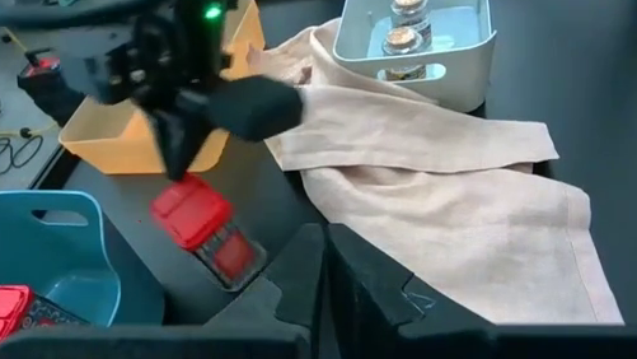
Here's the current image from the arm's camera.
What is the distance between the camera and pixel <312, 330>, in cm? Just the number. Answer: 5.8
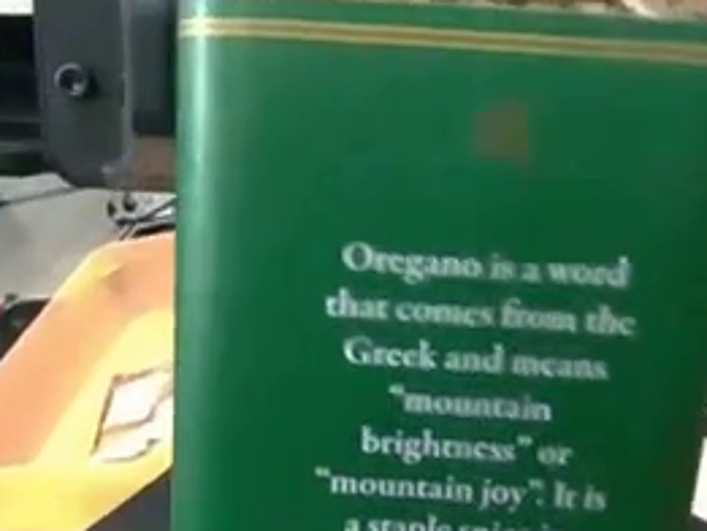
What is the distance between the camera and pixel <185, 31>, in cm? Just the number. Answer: 6.8
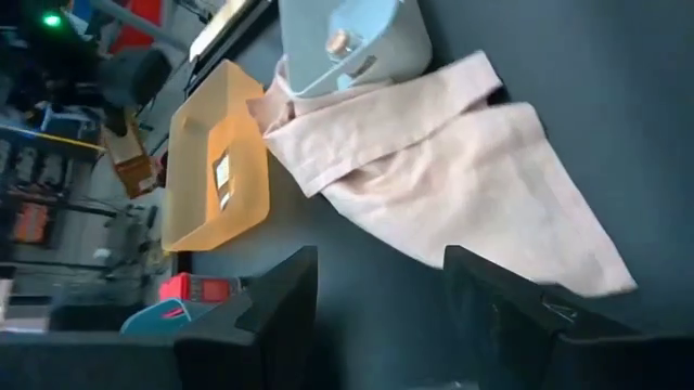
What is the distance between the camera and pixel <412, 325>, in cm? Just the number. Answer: 30.3
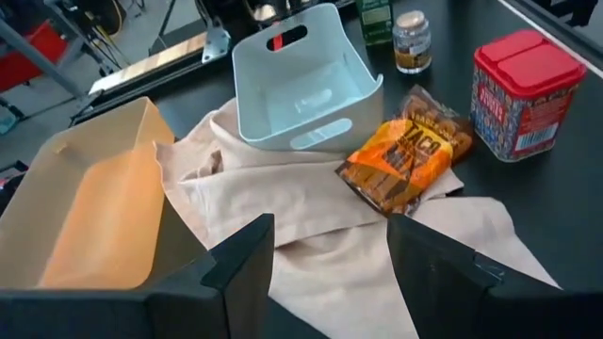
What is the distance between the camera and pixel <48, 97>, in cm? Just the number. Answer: 328.6
